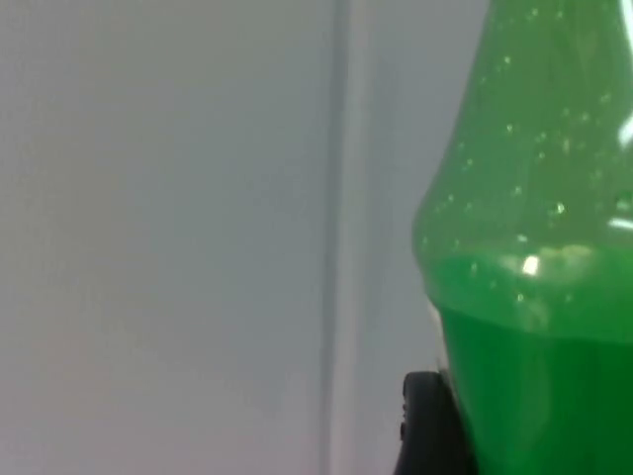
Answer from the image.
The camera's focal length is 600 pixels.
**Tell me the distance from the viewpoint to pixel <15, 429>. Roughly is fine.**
0.34 m

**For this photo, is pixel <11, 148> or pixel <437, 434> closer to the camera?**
pixel <437, 434>

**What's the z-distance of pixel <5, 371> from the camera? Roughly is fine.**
0.33 m

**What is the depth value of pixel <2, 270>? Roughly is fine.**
0.32 m

